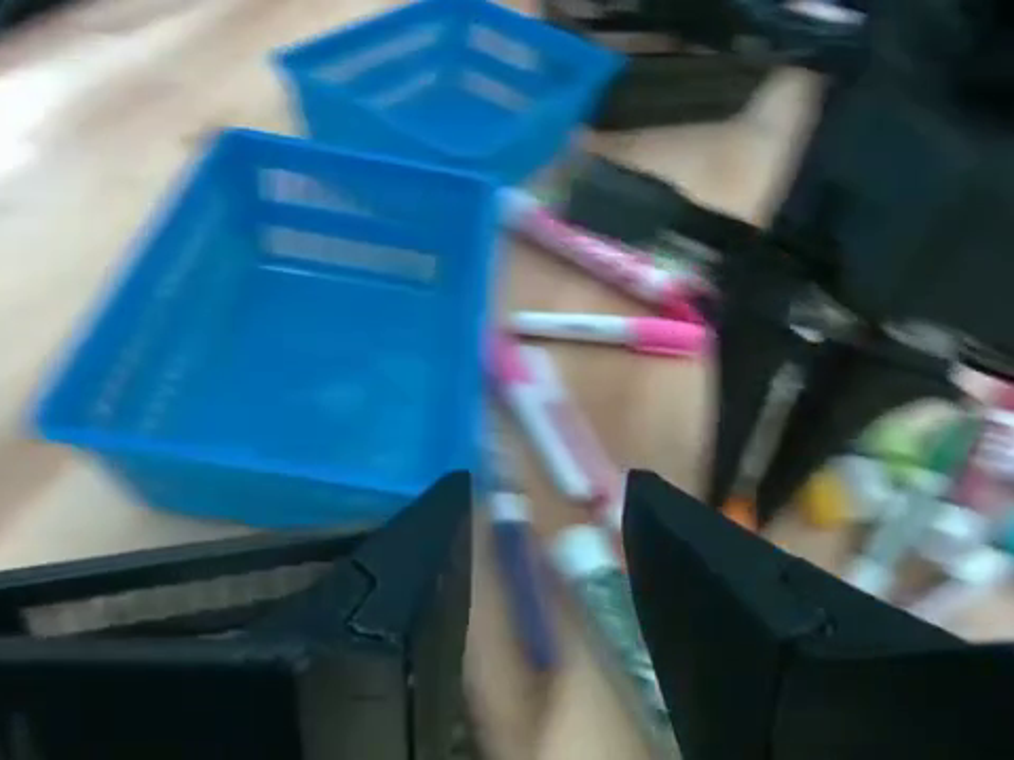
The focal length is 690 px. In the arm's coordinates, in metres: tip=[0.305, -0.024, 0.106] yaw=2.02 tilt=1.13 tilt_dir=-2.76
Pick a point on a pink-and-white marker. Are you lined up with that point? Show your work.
Pink-and-white marker: pixel (605, 267)
Going straight down, the gripper lands at: (465, 739)
Offset right in the picture ~ 0.059 m
Offset up in the picture ~ 0.209 m
Picture right, in the arm's axes = (cos(yaw), sin(yaw)) = (cos(2.02), sin(2.02)) = (-0.434, 0.901)
Picture up, in the arm's axes = (-sin(yaw), cos(yaw)) = (-0.901, -0.434)
Move = offset right * picture right + offset up * picture up = 0.059 * (-0.434, 0.901) + 0.209 * (-0.901, -0.434) = (-0.214, -0.038) m
Target = tip + move = (0.305, -0.024) + (-0.214, -0.038) = (0.091, -0.062) m
Length of the move = sqrt((-0.214)**2 + (-0.038)**2) = 0.217 m
Lined up (within 0.02 m)? 0.217 >= 0.02, so no
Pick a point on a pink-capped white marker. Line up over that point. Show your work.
Pink-capped white marker: pixel (662, 336)
Going straight down, the gripper lands at: (465, 739)
Offset right in the picture ~ 0.081 m
Offset up in the picture ~ 0.166 m
Picture right, in the arm's axes = (cos(yaw), sin(yaw)) = (cos(2.02), sin(2.02)) = (-0.434, 0.901)
Picture up, in the arm's axes = (-sin(yaw), cos(yaw)) = (-0.901, -0.434)
Move = offset right * picture right + offset up * picture up = 0.081 * (-0.434, 0.901) + 0.166 * (-0.901, -0.434) = (-0.185, 0.001) m
Target = tip + move = (0.305, -0.024) + (-0.185, 0.001) = (0.120, -0.023) m
Length of the move = sqrt((-0.185)**2 + 0.001**2) = 0.185 m
Lined up to begin with (within 0.02 m)? 0.185 >= 0.02, so no
